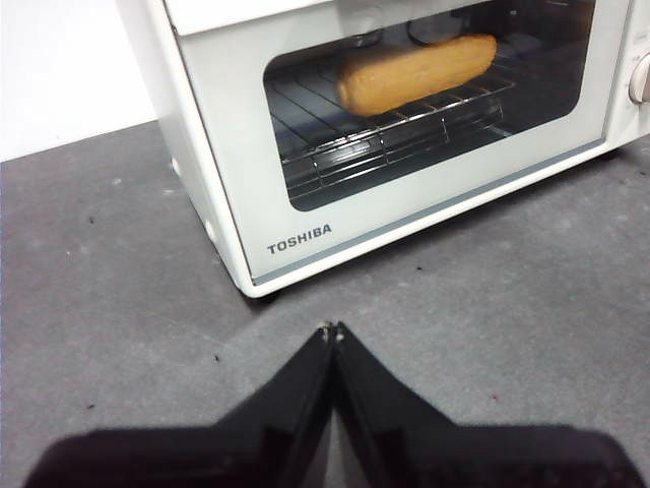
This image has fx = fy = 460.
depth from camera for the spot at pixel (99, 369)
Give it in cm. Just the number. 28.5
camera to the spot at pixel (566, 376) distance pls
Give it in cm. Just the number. 23.4
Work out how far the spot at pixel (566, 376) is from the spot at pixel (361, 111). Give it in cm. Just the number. 17.6
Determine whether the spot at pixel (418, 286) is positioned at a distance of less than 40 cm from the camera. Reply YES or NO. YES
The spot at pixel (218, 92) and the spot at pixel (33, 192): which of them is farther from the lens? spot at pixel (33, 192)
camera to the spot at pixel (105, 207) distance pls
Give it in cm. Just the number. 47.0
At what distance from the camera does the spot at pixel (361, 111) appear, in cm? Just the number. 26.0
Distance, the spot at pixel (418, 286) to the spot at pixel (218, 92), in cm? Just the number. 17.4
